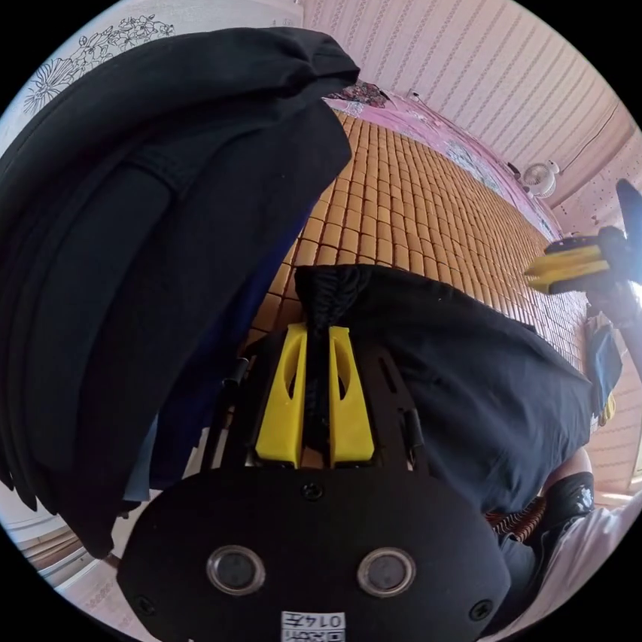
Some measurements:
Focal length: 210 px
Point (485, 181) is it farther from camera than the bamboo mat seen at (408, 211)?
Yes
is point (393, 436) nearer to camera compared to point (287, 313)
Yes
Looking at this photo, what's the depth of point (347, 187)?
30.6cm
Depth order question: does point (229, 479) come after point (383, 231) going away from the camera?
No
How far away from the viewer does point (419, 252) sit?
28.5cm
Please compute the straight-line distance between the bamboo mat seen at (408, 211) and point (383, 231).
8.7cm
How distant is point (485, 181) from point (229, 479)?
101.7cm
